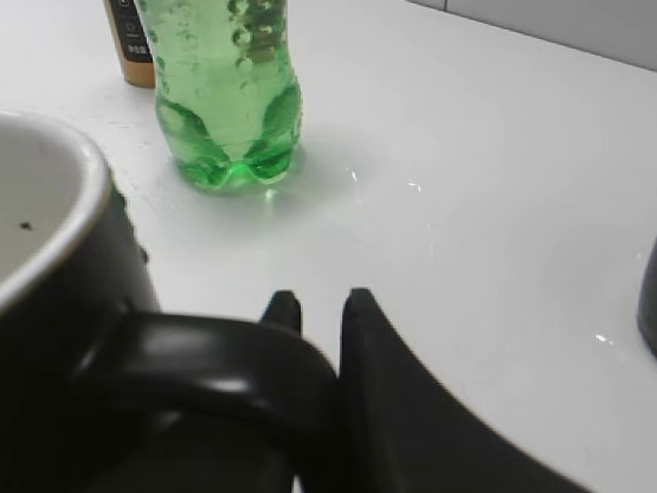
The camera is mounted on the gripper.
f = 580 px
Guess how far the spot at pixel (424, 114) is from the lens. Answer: 11.1 in.
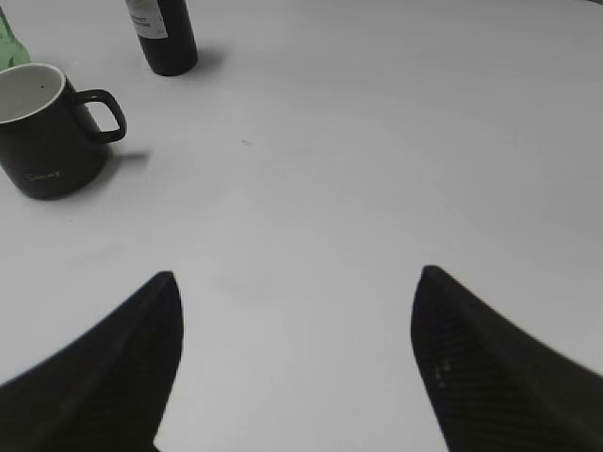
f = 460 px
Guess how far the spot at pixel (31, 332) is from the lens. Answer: 13.5 in.
